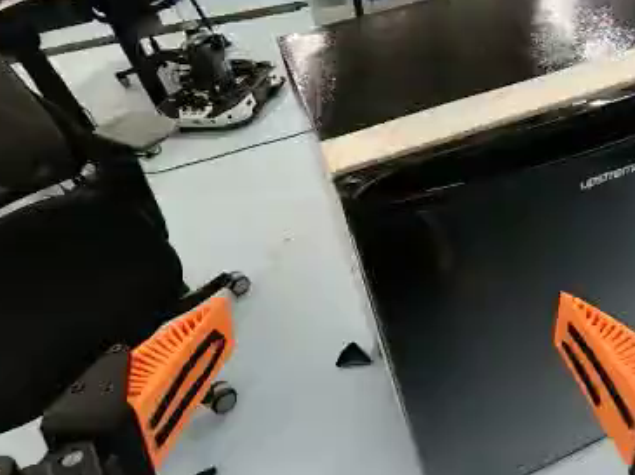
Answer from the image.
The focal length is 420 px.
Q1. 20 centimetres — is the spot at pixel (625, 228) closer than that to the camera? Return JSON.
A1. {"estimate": false}

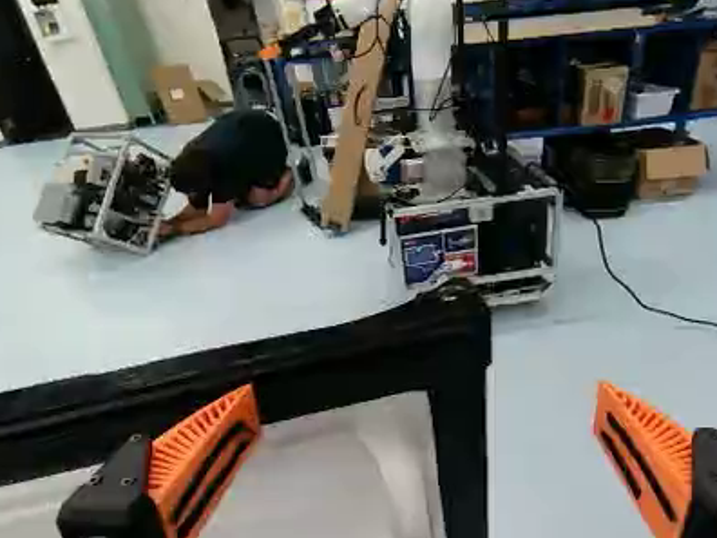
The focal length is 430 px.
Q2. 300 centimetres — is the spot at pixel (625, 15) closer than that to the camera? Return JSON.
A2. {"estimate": true}

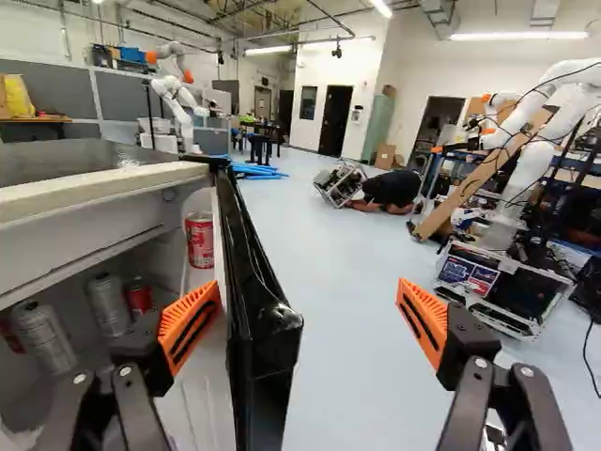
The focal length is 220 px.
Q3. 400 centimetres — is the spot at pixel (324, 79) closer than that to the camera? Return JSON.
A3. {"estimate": false}

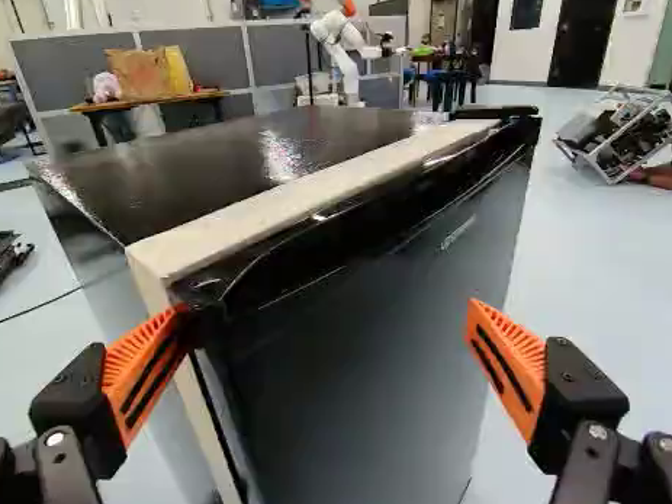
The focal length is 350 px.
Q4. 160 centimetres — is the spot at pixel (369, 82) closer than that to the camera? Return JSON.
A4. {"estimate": false}

